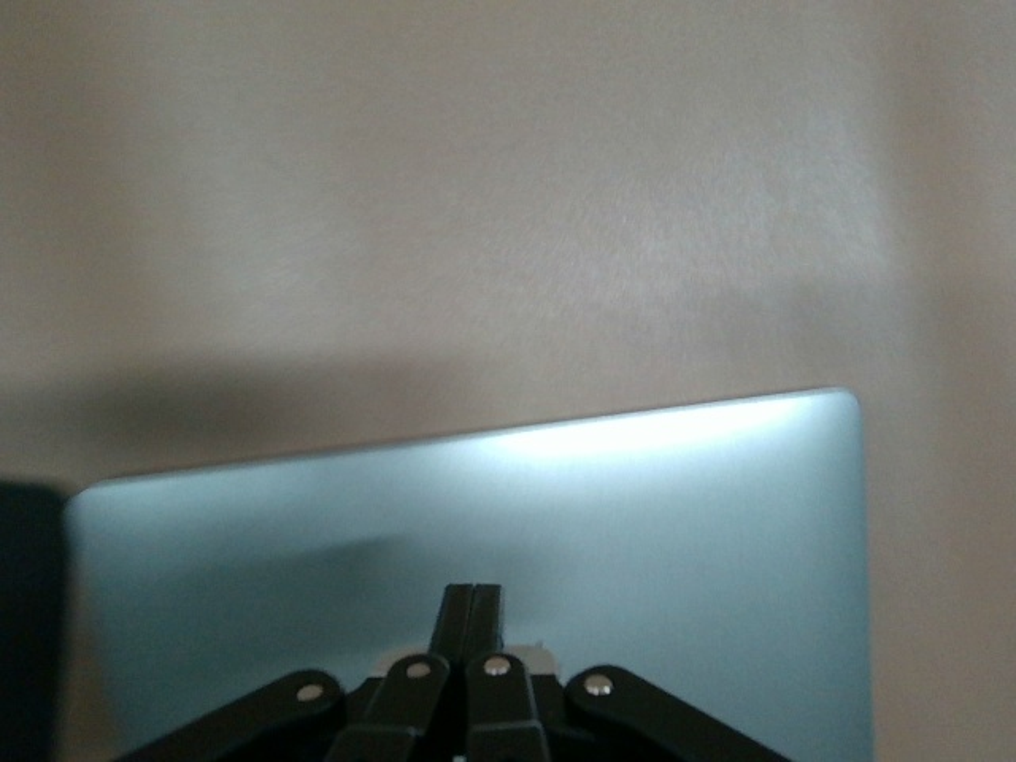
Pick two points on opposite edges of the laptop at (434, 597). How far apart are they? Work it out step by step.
Actual size ~ 30.8 cm
Edges: (95, 616), (865, 573)
Size in the image = sqrt((865 - 95)**2 + (616 - 573)**2) = 771 px
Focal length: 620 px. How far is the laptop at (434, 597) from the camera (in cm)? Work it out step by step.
Depth = focal length * actual size / size in the image = 620 * 30.8 / 771 = 24.8 cm
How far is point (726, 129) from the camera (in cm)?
24.1
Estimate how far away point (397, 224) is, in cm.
22.8
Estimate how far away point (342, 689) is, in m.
0.112
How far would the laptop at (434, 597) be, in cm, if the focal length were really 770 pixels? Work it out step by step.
Depth = focal length * actual size / size in the image = 770 * 30.8 / 771 = 30.8 cm
